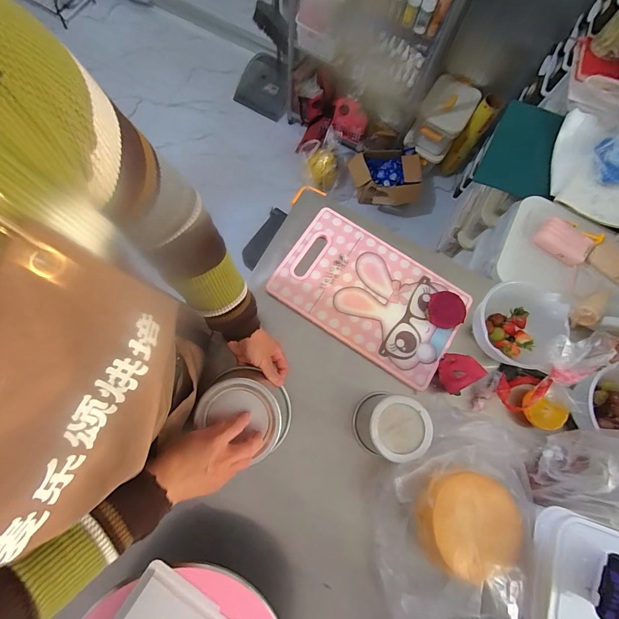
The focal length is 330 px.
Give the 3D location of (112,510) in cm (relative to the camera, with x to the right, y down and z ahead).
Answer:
(-21.3, 21.7, 36.0)

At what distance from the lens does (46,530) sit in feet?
0.855

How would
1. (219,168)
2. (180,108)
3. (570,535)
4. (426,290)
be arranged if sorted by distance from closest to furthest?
(570,535) → (426,290) → (219,168) → (180,108)

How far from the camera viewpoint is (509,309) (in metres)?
0.641

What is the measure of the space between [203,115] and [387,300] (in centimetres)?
151.8

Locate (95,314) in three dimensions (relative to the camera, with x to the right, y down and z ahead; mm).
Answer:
(-165, 4, 256)

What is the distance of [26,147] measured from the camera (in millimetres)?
206

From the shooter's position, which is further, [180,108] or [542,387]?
[180,108]

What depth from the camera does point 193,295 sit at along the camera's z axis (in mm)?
483

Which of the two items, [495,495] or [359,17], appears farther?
[359,17]

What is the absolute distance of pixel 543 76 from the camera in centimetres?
108.7

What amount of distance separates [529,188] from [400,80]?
0.642m

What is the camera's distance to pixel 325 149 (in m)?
1.394

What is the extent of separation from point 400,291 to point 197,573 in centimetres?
55.1

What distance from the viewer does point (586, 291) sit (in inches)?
27.16

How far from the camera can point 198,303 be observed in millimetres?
493

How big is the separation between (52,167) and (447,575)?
2.027 ft

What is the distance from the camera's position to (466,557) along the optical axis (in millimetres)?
438

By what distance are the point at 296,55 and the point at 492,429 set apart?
4.815 feet

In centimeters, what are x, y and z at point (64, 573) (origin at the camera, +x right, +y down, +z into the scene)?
(-23.7, 25.5, 32.2)

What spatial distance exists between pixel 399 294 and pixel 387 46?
974 millimetres

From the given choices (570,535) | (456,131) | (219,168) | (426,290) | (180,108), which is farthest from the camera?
(180,108)

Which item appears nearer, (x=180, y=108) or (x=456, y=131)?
(x=456, y=131)
